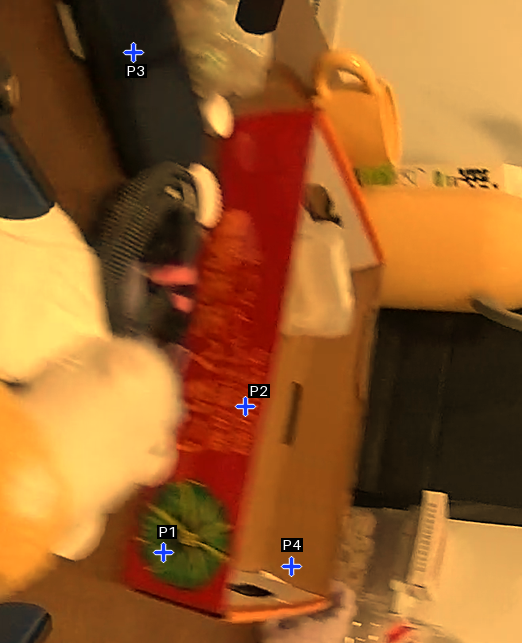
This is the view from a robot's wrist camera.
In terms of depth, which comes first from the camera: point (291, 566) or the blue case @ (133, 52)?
Pretty sure it's the blue case @ (133, 52).
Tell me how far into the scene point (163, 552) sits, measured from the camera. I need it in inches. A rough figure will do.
It's roughly 12 inches from the lens.
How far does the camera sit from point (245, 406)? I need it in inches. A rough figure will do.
12 inches.
